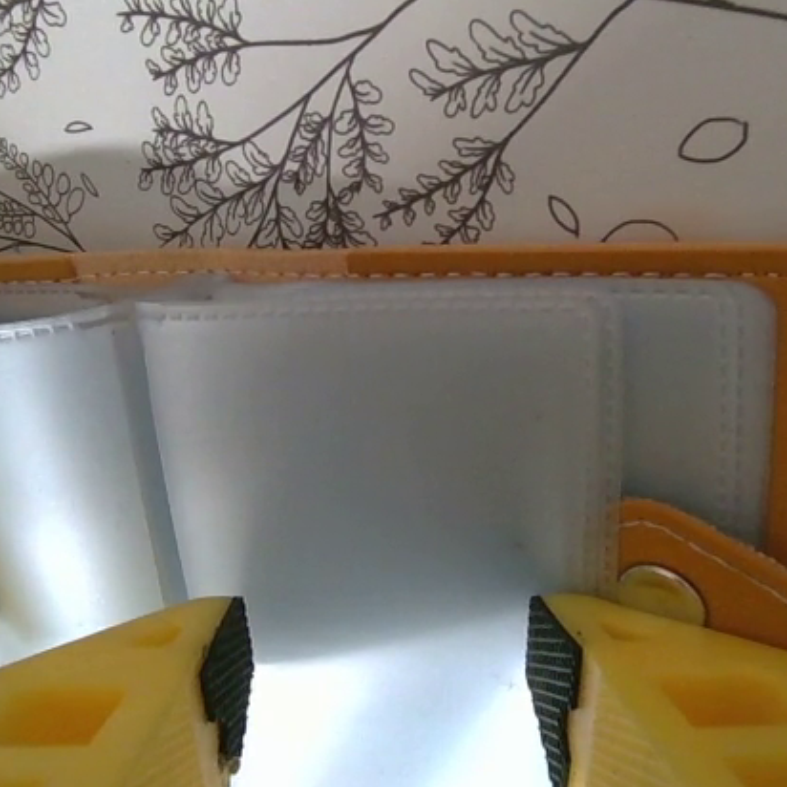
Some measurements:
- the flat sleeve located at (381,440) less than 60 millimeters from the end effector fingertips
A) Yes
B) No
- A) Yes
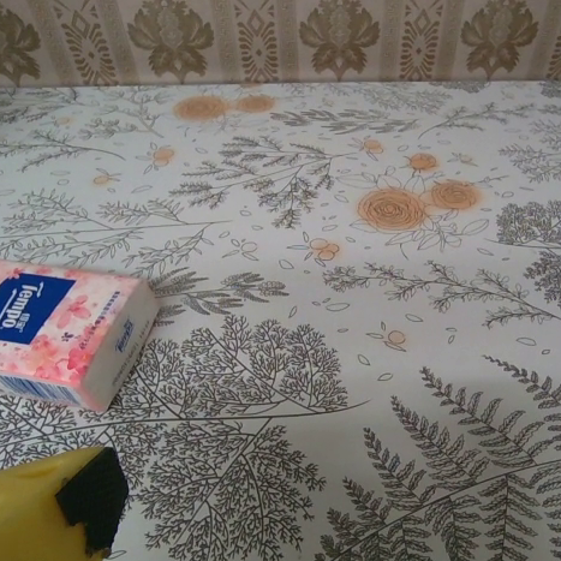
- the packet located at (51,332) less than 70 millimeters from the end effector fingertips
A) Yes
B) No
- B) No
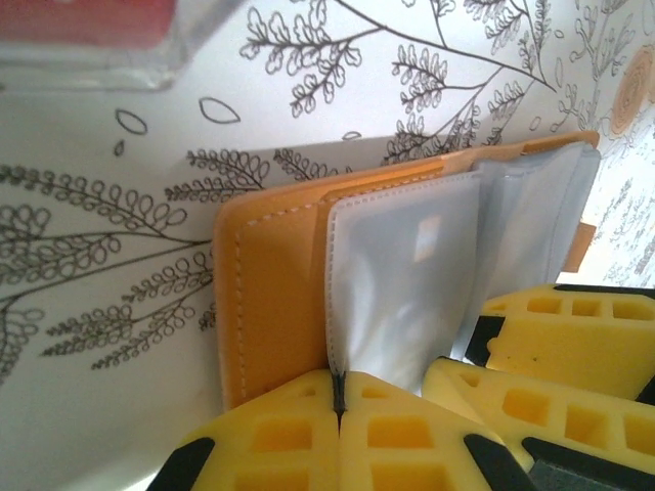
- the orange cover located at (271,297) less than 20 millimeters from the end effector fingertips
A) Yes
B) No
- B) No
